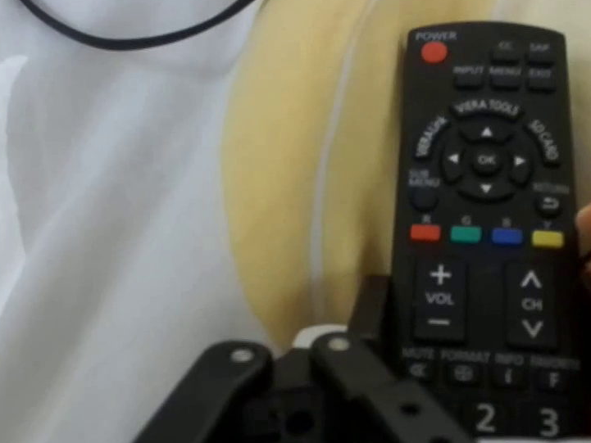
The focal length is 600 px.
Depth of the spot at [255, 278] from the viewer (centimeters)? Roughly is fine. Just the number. 16
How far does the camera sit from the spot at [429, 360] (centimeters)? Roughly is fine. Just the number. 14
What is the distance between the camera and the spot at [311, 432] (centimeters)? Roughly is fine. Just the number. 12
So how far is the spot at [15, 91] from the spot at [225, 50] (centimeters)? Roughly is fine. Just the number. 7
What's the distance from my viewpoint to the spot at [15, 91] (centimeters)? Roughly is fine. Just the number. 21
